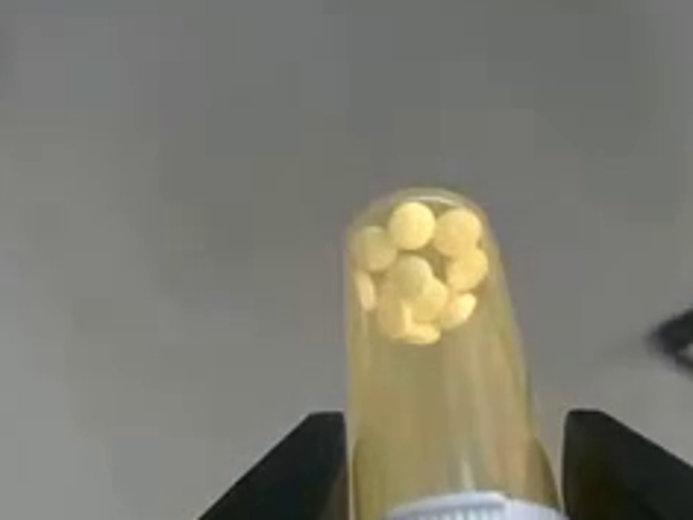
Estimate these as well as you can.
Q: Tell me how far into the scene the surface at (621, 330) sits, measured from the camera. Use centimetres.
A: 33.4
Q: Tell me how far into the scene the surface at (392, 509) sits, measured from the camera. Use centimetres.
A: 9.1
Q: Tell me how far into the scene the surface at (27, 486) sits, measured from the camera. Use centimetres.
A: 31.8
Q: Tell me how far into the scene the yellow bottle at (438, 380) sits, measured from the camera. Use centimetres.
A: 11.1
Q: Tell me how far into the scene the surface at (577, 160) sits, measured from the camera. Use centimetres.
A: 32.3
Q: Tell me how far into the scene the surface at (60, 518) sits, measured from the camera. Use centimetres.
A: 32.1
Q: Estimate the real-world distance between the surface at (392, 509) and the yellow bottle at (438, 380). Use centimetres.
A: 2.3
